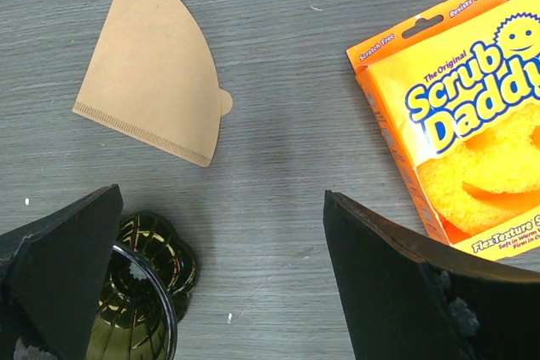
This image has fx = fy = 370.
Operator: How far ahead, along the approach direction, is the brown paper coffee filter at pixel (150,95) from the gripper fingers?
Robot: 12.8cm.
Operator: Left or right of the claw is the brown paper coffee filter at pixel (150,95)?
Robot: Left.
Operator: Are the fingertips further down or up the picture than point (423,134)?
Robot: Down.
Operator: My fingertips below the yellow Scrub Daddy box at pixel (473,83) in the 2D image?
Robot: Yes.
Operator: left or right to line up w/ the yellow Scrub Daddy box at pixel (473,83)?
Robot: Right.
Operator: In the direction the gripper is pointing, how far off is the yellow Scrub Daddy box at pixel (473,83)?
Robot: 7.9cm.
